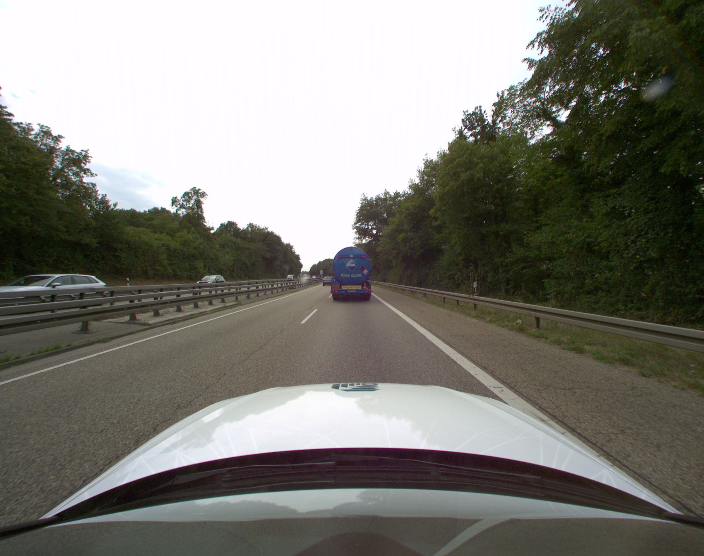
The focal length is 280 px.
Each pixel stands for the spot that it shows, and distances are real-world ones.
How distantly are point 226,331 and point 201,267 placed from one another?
1685 inches

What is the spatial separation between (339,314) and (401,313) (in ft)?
8.46

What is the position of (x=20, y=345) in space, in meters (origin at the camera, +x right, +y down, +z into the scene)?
(-6.99, 1.40, 6.00)

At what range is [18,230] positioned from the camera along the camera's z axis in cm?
1799

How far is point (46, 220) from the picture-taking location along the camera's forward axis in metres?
20.4

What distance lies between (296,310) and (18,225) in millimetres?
19371

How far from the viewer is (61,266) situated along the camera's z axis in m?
24.5

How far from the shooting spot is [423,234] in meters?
28.1

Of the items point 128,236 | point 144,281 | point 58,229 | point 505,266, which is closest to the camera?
point 505,266

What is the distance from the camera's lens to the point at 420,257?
28.7 metres

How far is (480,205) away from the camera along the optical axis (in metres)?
17.3

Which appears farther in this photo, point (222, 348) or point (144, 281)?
point (144, 281)

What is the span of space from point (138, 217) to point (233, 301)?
63966 mm

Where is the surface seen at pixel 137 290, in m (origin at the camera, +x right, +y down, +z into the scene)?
(-8.61, 0.48, 11.42)

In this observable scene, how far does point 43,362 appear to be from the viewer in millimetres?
5078

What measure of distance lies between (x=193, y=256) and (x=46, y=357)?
4026 centimetres

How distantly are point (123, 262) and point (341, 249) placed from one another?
90.1 ft

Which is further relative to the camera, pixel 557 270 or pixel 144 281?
pixel 144 281

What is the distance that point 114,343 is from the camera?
6.77 m

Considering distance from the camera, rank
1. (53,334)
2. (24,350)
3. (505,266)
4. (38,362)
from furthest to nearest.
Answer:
(505,266), (53,334), (24,350), (38,362)

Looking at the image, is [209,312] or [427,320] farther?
[209,312]

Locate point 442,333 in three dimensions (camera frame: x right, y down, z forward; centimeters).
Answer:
(237, 142, 747)

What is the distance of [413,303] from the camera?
53.2 feet
